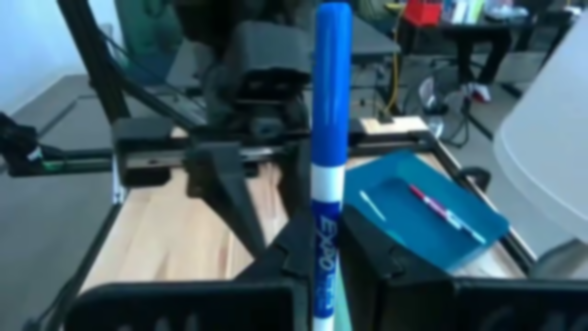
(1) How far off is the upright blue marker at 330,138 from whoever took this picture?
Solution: approximately 8.4 cm
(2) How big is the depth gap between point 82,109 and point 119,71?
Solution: approximately 207.2 cm
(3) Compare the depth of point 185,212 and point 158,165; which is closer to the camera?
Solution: point 158,165
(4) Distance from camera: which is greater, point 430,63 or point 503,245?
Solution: point 430,63
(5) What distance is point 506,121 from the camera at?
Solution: approximately 28.7 cm
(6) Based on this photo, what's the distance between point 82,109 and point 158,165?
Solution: approximately 309.5 cm
